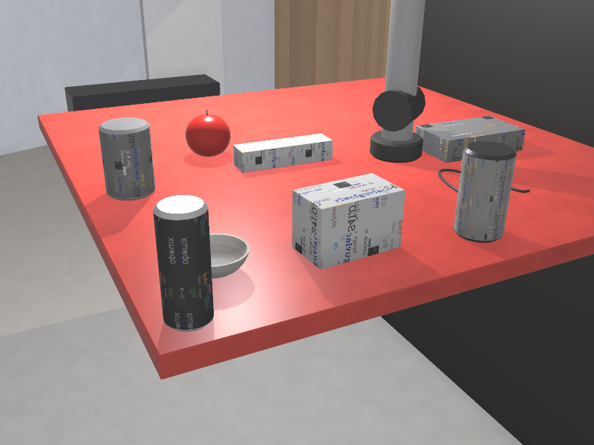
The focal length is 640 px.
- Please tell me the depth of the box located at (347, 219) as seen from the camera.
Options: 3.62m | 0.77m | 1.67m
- 0.77m
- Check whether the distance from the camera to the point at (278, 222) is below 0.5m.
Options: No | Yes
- No
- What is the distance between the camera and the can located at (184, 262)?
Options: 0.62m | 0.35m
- 0.62m
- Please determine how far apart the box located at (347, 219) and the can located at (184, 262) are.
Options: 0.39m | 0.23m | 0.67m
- 0.23m
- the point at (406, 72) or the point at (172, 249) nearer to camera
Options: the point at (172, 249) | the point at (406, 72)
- the point at (172, 249)
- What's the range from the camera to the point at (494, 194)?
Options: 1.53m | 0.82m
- 0.82m
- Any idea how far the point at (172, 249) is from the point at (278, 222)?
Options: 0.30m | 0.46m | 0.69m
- 0.30m
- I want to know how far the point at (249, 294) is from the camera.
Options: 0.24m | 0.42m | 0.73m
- 0.73m
